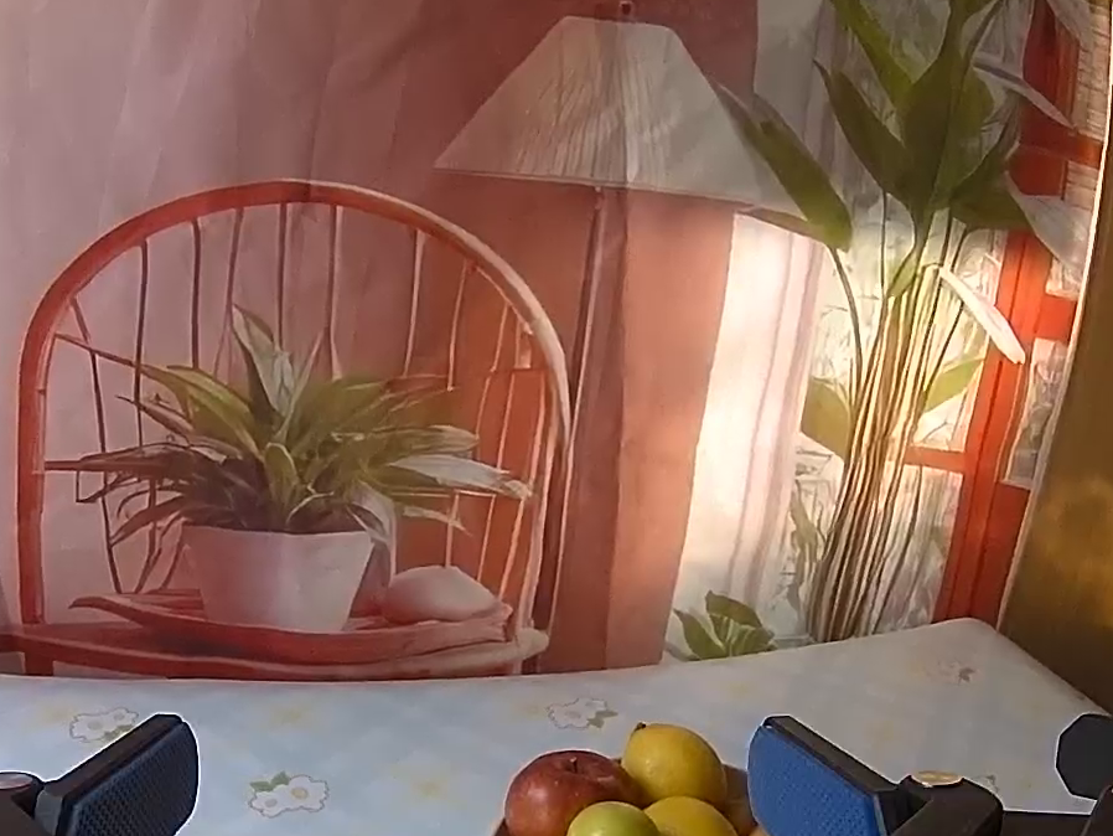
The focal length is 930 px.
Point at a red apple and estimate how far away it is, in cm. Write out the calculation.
Location: (565, 780)
Endpoints: (510, 834), (617, 762)
Span in pixels = sqrt((617 - 510)^2 + (834 - 762)^2) = 129 px
Physical span ≈ 6.2 cm
Depth = focal length * physical span / span in pixels = 930 * 6.2 / 129 = 44.7 cm
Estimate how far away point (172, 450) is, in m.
0.610
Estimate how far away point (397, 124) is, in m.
0.547
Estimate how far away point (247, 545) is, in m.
0.646
